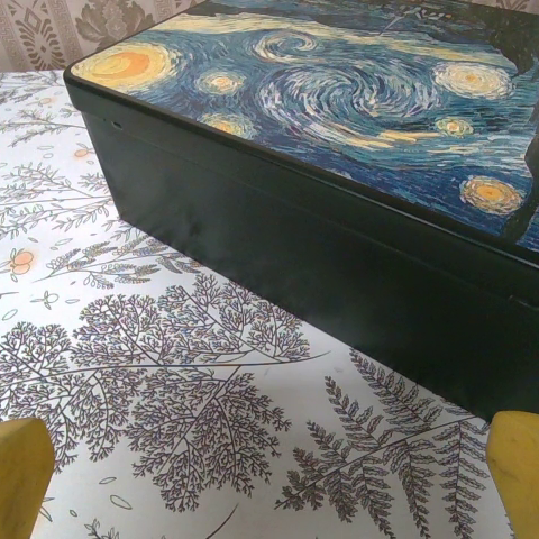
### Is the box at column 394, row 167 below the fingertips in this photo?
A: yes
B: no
B

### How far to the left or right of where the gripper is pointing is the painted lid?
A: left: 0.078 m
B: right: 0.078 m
B

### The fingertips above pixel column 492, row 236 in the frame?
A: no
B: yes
A

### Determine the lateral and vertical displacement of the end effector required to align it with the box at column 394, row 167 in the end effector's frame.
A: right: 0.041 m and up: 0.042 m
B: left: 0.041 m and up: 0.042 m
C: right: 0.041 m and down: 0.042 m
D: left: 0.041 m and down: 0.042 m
A

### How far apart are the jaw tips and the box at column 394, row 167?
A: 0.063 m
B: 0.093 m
B

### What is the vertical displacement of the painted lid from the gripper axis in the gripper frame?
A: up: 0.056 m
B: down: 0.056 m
A

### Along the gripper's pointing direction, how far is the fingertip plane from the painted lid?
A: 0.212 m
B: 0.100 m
B

